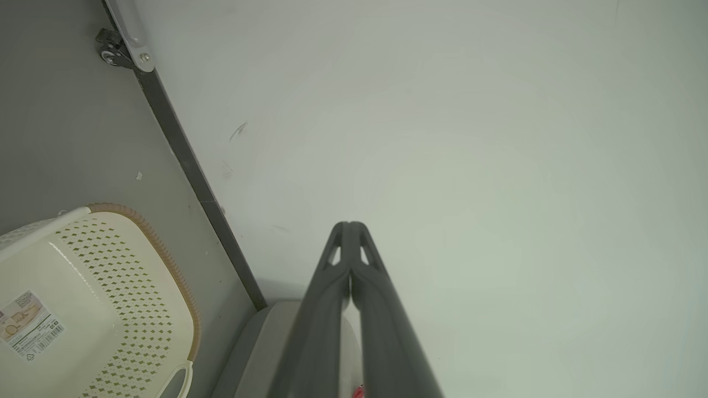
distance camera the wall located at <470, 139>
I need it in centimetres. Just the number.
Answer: 50.5
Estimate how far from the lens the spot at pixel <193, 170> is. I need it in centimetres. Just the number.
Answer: 60.6
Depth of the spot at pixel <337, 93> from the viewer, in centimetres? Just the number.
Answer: 49.3
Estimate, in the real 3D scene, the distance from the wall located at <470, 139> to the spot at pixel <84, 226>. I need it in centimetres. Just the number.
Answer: 61.2
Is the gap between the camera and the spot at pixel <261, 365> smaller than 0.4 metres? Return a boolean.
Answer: false
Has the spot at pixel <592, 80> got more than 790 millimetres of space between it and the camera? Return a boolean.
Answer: false
